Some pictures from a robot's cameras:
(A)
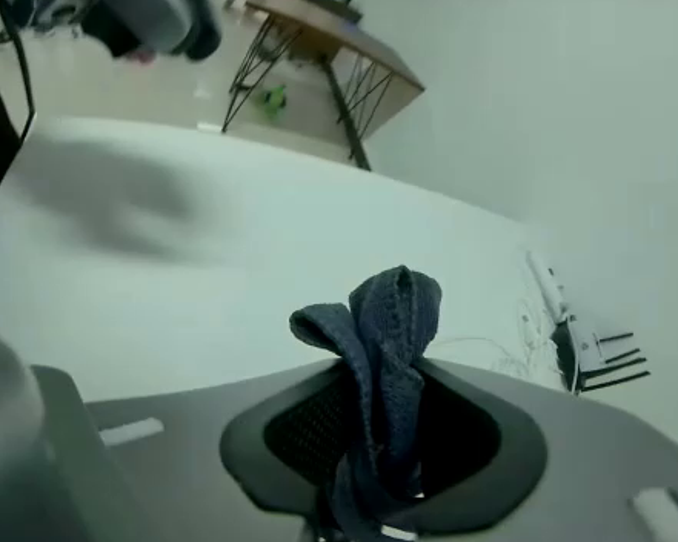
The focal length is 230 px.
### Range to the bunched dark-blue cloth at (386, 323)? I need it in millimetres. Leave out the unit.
102

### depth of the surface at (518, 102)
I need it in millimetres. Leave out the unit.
620

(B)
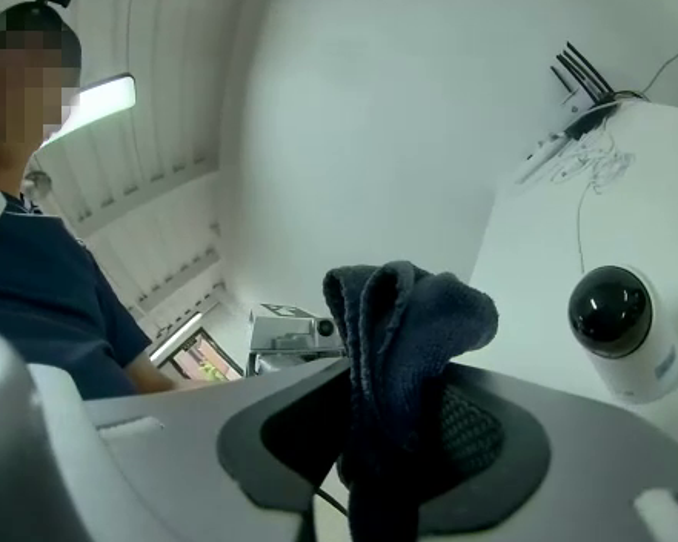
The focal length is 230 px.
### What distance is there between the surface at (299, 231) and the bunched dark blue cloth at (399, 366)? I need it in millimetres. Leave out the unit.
1896

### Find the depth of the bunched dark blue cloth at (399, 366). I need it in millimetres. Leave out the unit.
84

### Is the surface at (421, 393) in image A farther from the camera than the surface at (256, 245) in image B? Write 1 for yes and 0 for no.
0

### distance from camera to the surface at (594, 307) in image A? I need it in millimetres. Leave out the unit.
490

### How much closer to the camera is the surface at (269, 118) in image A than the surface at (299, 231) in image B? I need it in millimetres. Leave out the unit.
541

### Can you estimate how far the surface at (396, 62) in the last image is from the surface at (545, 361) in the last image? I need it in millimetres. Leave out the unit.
1160

